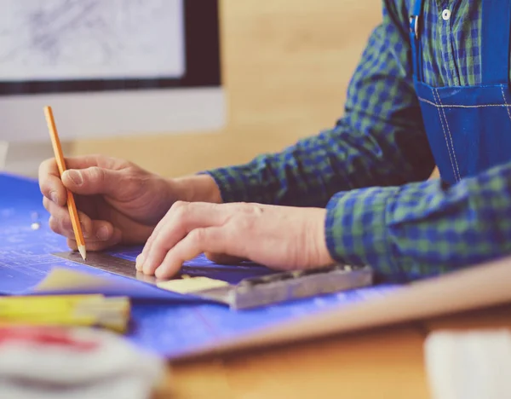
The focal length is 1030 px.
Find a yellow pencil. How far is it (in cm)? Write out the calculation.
Location: (61, 170)
Edges: (46, 106), (83, 258)
Size in pixels = sqrt((83 - 46)**2 + (258 - 106)**2) = 156 px
True size ~ 16.8 cm
Depth = focal length * true size / size in pixels = 1030 * 16.8 / 156 = 110.9 cm
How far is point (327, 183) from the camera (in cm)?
129.7
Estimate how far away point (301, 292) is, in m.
0.84
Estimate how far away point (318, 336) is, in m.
0.77
